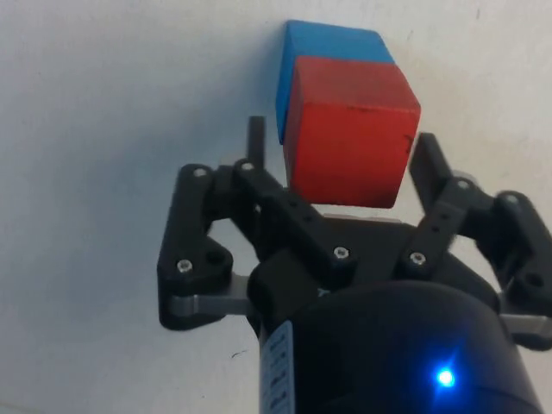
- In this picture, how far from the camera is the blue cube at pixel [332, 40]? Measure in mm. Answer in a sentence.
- The camera is 263 millimeters from the blue cube at pixel [332, 40].
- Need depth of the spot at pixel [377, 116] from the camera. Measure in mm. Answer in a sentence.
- The camera is 189 millimeters from the spot at pixel [377, 116].
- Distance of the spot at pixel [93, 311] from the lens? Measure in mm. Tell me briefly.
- Estimated at 414 millimeters.
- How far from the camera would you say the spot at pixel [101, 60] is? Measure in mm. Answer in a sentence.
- It's roughly 294 millimeters from the lens.
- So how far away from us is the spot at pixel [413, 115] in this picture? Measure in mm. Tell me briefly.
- Roughly 190 millimeters.
